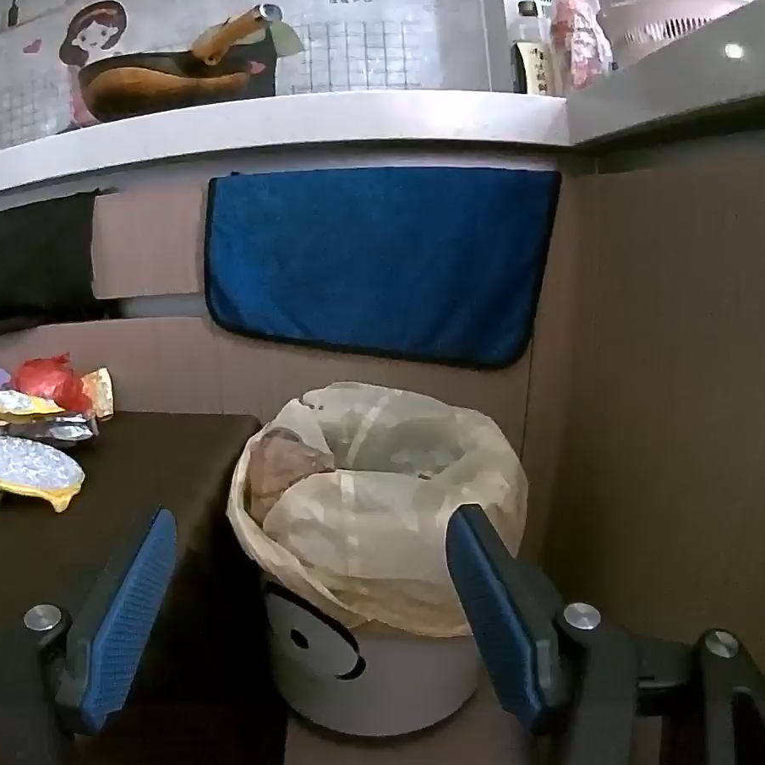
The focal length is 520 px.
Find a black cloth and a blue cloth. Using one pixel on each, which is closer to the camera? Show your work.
Black cloth: pixel (5, 270), depth ~ 59.4 cm
Blue cloth: pixel (413, 263), depth ~ 53.7 cm
Comparison: 53.7 < 59.4
Closer to the camera: blue cloth
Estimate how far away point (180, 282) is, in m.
0.588
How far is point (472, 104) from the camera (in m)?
0.458
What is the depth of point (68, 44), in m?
1.026
